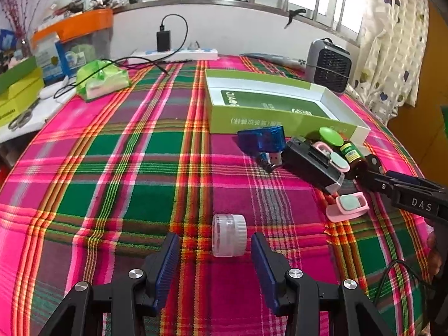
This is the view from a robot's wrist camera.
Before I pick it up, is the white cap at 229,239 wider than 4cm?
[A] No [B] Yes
[A] No
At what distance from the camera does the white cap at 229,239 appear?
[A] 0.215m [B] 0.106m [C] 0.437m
[B] 0.106m
